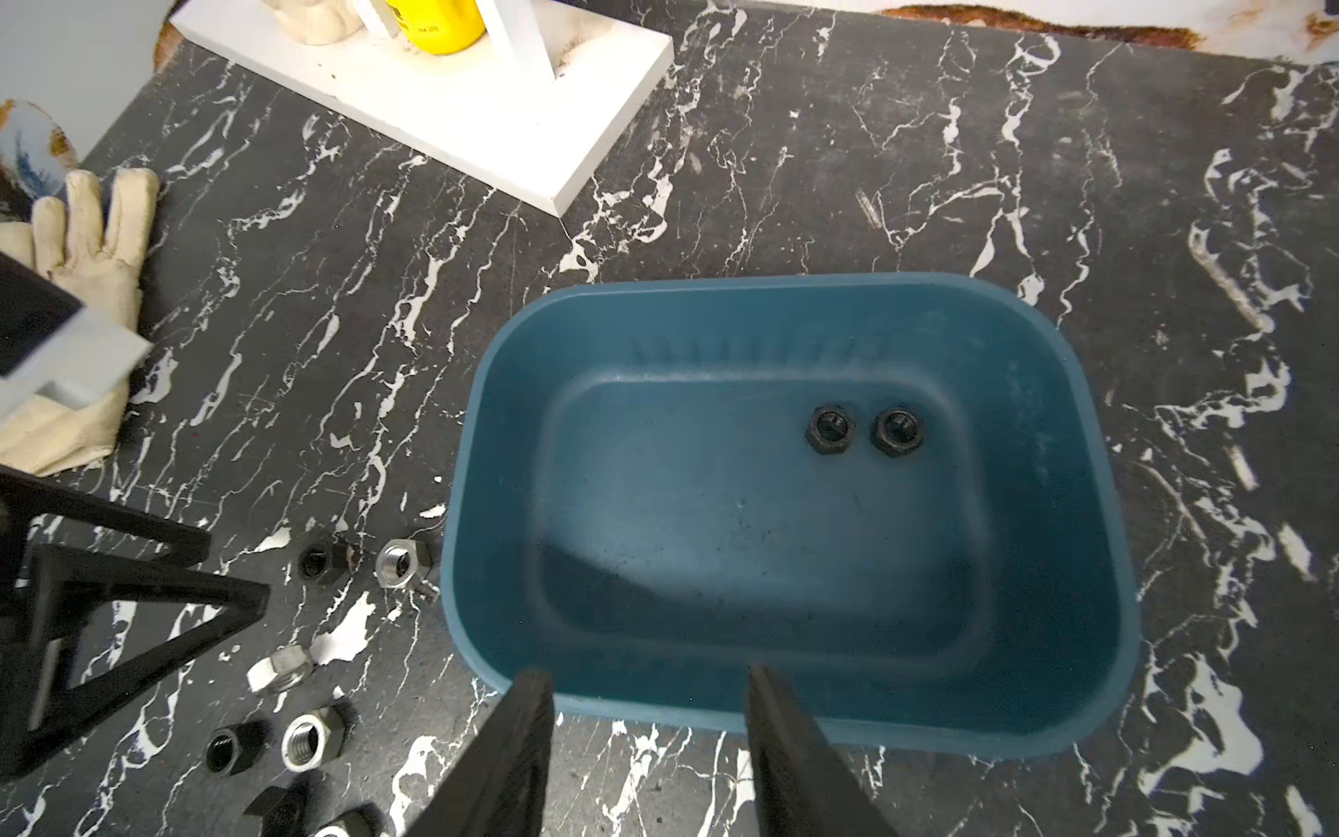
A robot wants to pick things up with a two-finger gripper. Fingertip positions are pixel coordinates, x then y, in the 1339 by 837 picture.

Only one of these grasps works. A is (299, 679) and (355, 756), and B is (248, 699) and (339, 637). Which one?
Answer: B

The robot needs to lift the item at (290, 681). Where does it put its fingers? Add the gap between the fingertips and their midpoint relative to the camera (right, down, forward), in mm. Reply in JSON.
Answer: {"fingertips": [[278, 641], [306, 698]], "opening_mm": 34, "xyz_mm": [-187, 120, 245]}

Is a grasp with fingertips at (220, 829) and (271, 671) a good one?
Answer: No

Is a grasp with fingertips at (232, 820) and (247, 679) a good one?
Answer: Yes

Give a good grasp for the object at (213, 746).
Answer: [[238, 799], [242, 698]]

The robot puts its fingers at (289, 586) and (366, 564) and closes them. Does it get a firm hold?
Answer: Yes

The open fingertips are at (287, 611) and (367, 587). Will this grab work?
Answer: No

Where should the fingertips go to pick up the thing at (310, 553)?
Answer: [[316, 606], [339, 522]]

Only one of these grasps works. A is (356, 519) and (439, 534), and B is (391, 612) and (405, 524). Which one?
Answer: B

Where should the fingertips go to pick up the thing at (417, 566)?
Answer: [[397, 612], [417, 522]]

